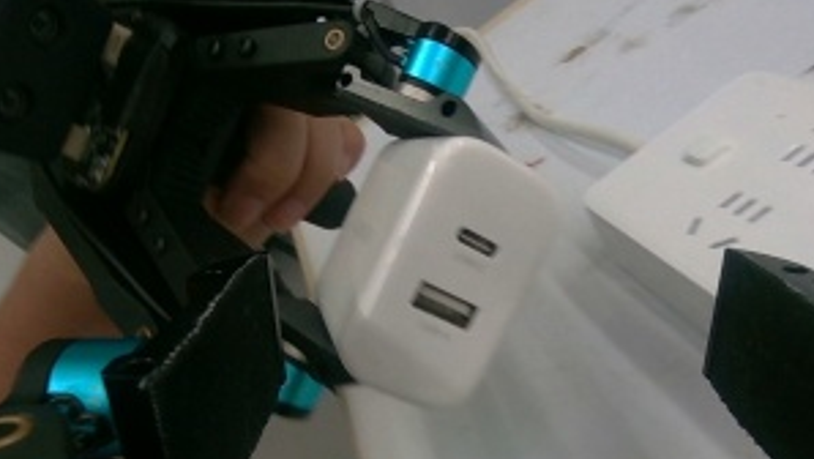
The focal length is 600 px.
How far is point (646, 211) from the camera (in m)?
0.213
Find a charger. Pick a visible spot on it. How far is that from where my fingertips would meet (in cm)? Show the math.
Where the fingertips would meet: at (494, 353), depth ≈ 11.2 cm
Charger: at (446, 236), depth ≈ 10.4 cm
Forward = object depth − fingertip depth = 10.4 − 11.2 = -0.8 cm
Right of the fingertips ≈ -0.9 cm
Down from the fingertips ≈ -2.1 cm
Distance = √(forward² + right² + down²) = √((-0.8)² + (-0.9)² + (-2.1)²) = 2.4 cm
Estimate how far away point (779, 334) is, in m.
0.092
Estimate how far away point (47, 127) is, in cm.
15.1
